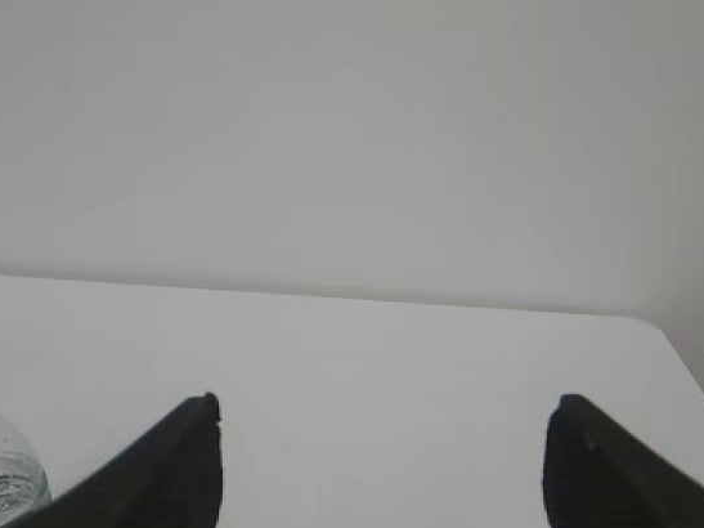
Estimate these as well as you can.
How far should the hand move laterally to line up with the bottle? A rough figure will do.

18 cm to the left

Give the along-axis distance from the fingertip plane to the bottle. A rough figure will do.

~15 cm

